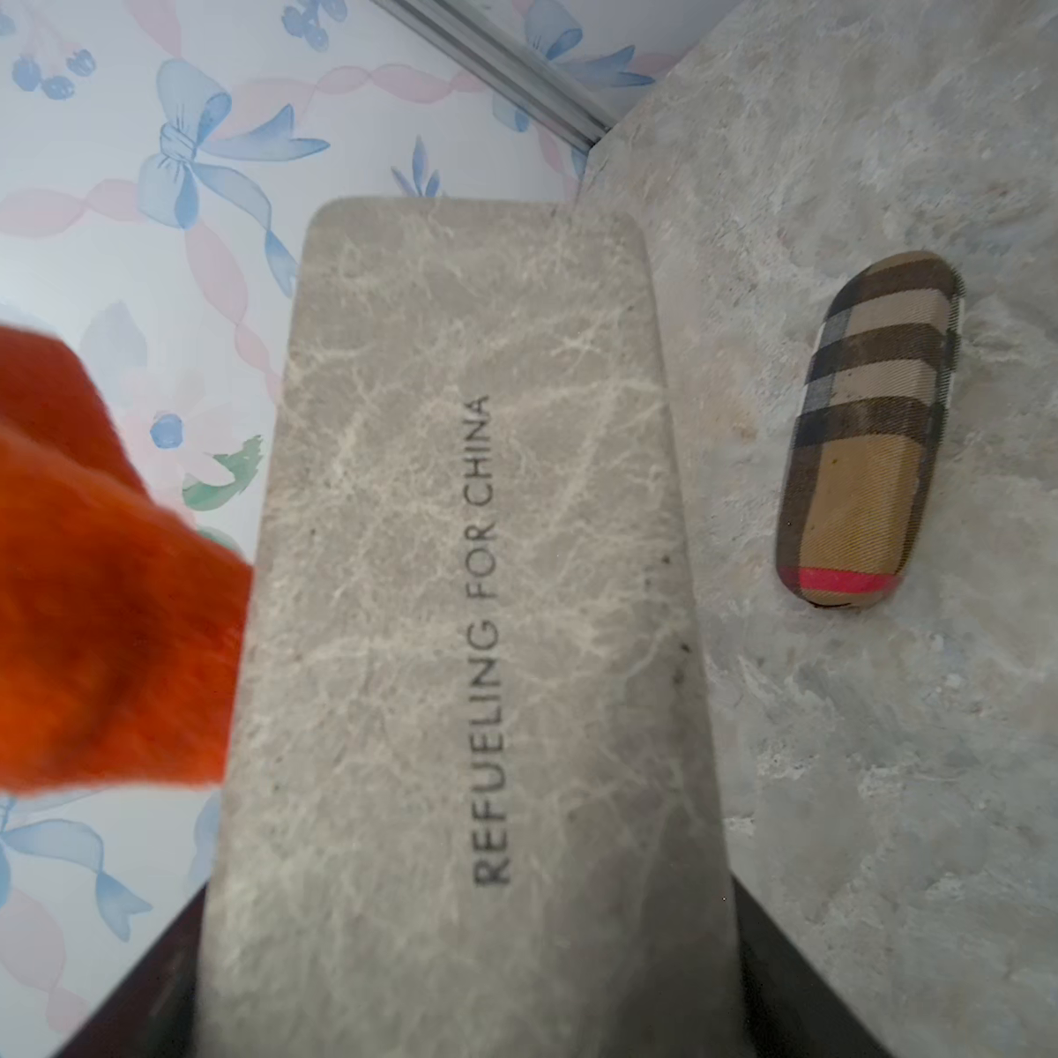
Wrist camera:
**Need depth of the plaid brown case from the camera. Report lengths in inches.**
10.5

